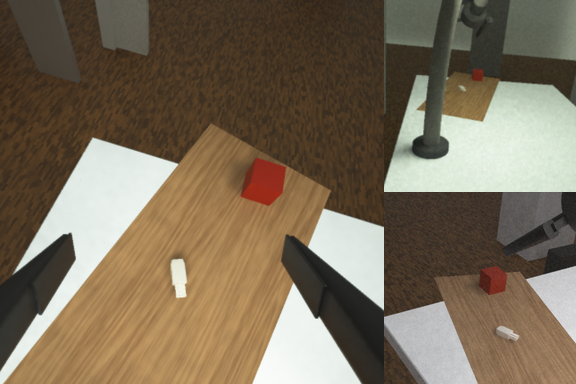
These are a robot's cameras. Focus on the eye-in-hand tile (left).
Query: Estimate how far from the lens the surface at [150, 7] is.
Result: Around 1.86 m
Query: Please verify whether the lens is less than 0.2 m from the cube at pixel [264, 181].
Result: No
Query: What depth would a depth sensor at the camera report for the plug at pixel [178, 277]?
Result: Around 0.31 m
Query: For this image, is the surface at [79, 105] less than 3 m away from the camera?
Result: Yes
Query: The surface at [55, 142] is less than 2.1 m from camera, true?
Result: Yes
